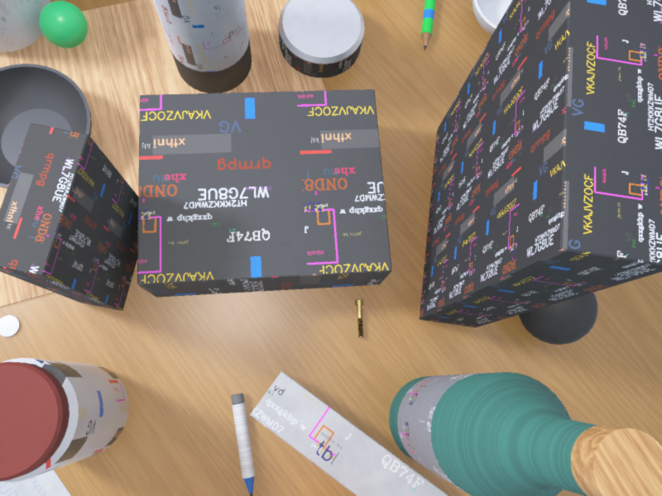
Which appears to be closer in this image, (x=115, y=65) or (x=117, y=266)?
(x=117, y=266)

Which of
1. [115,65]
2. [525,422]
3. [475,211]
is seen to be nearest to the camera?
[525,422]

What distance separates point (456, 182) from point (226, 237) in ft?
0.634

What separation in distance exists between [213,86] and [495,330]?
1.176 feet

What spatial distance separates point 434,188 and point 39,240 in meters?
0.343

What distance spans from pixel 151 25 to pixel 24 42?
4.79 inches

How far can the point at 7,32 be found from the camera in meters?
0.519

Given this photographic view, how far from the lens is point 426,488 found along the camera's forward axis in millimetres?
448

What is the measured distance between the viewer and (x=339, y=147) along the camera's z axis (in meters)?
0.478

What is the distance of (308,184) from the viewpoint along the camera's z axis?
0.468 m

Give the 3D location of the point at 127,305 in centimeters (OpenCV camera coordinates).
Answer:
(-18.4, 5.2, 50.1)

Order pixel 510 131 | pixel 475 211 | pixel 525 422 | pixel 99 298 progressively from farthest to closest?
pixel 99 298
pixel 475 211
pixel 510 131
pixel 525 422

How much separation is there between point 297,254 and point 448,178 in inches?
5.84

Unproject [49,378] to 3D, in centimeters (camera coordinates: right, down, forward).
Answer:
(-17.7, 8.2, 34.8)

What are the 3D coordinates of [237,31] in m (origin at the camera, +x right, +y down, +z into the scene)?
(-0.081, -0.189, 0.485)

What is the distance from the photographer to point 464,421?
1.001ft

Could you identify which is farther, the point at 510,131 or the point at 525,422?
the point at 510,131

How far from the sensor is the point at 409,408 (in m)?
0.422

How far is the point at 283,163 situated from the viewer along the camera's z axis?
18.54 inches

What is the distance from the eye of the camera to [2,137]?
52.4 centimetres

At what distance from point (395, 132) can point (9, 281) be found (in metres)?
0.388

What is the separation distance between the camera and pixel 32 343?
48.7 cm

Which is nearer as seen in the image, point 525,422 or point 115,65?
point 525,422
